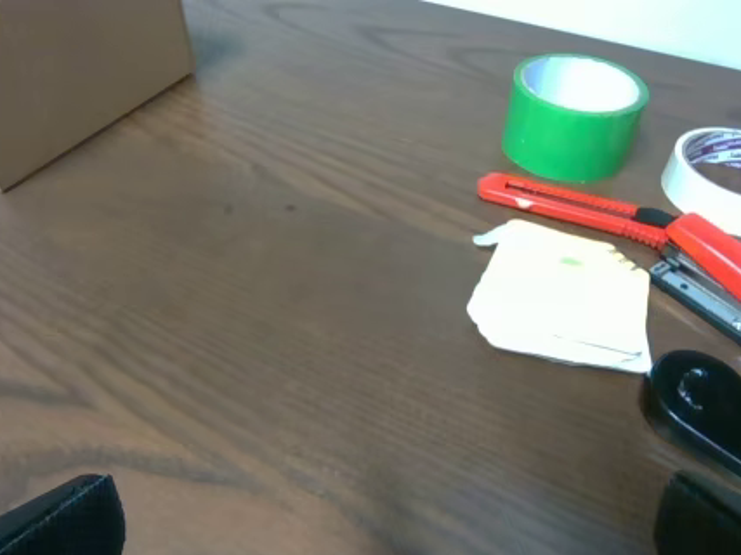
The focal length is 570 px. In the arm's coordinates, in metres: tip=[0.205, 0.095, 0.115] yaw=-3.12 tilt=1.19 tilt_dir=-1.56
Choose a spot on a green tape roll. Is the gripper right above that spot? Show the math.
Green tape roll: at (554, 113)
Where the gripper would land: below the picture
Gap right in the picture ≈ 0.103 m
Gap up in the picture ≈ 0.290 m
Picture right, in the arm's axes = (cos(yaw), sin(yaw)) = (cos(-3.12), sin(-3.12)) = (-1.000, -0.022)
Picture up, in the arm's axes = (-sin(yaw), cos(yaw)) = (0.022, -1.000)
Move = gap right × picture right + gap up × picture up = 0.103 × (-1.000, -0.022) + 0.290 × (0.022, -1.000) = (-0.097, -0.292) m
New position = tip + move = (0.205, 0.095) + (-0.097, -0.292) = (0.108, -0.197) m
Length of the move = √((-0.097)² + (-0.292)²) = 0.308 m
Lined up (within 0.02 m)? 0.308 ≥ 0.02, so no
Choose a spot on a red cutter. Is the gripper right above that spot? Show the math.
Red cutter: at (712, 274)
Where the gripper would land: below the picture
Gap right in the picture ≈ 0.164 m
Gap up in the picture ≈ 0.169 m
Picture right, in the arm's axes = (cos(yaw), sin(yaw)) = (cos(-3.12), sin(-3.12)) = (-1.000, -0.022)
Picture up, in the arm's axes = (-sin(yaw), cos(yaw)) = (0.022, -1.000)
Move = gap right × picture right + gap up × picture up = 0.164 × (-1.000, -0.022) + 0.169 × (0.022, -1.000) = (-0.160, -0.173) m
New position = tip + move = (0.205, 0.095) + (-0.160, -0.173) = (0.045, -0.078) m
Length of the move = √((-0.160)² + (-0.173)²) = 0.236 m
Lined up (within 0.02 m)? 0.236 ≥ 0.02, so no
